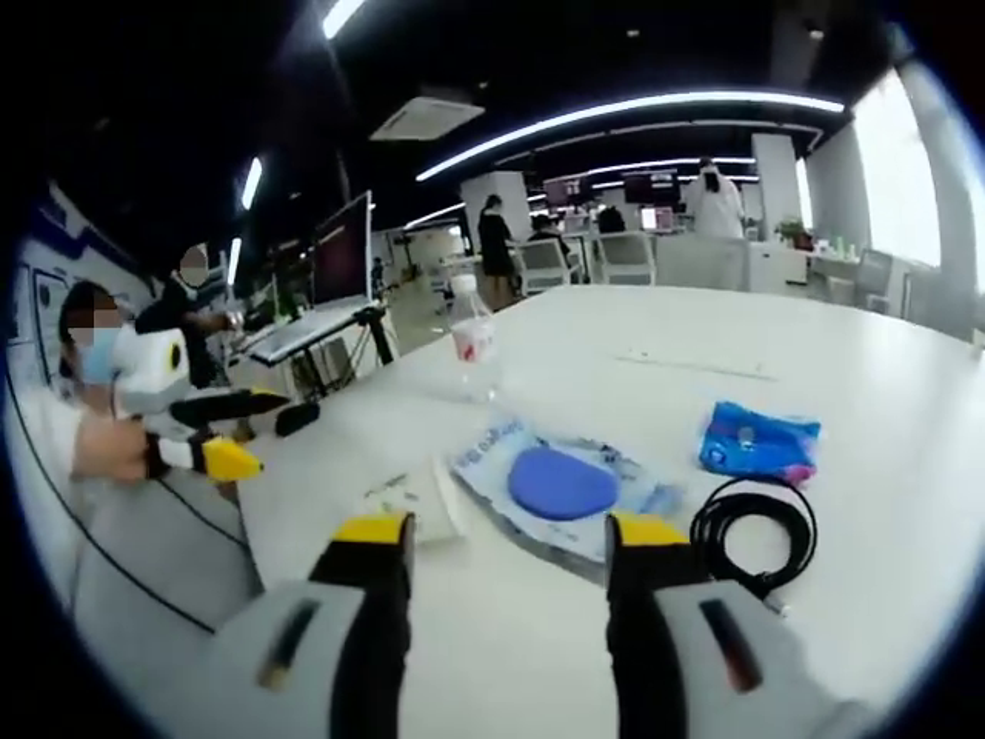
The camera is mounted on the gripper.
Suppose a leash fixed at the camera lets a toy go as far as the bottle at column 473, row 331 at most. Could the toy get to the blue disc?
yes

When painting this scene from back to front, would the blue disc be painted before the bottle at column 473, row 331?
no

